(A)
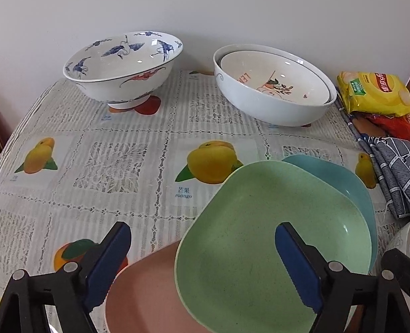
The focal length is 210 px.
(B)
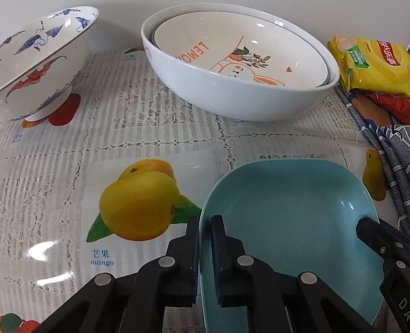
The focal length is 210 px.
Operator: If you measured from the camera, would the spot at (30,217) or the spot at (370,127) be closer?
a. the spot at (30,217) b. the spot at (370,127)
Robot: a
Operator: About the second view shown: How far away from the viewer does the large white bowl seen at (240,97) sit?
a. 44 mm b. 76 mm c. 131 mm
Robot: c
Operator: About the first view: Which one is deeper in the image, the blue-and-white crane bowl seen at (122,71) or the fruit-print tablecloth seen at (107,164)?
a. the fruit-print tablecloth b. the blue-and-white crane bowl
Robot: b
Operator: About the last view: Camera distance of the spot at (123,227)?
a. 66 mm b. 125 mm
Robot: b
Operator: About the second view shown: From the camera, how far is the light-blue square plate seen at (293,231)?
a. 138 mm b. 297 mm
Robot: a
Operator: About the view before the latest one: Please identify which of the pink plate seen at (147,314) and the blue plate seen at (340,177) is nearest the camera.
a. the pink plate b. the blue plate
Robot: a
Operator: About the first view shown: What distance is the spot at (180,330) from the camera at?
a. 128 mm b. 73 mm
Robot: a
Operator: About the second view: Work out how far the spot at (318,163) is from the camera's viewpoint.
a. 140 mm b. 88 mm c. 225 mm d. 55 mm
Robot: a
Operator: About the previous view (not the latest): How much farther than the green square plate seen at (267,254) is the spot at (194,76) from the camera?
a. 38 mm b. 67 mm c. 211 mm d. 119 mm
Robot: c
